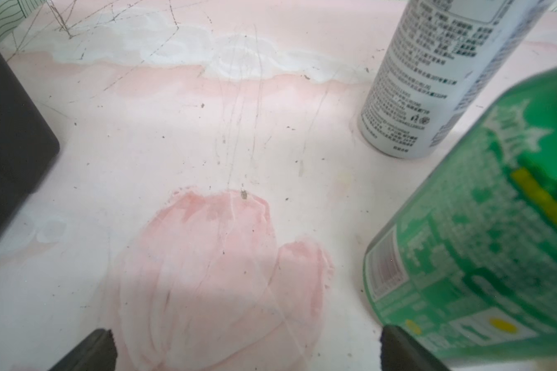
1. What movement along the gripper's own three axes takes its tips to the dark green can at (506,263)?
right by 6.5 cm; up by 4.0 cm; back by 0.8 cm
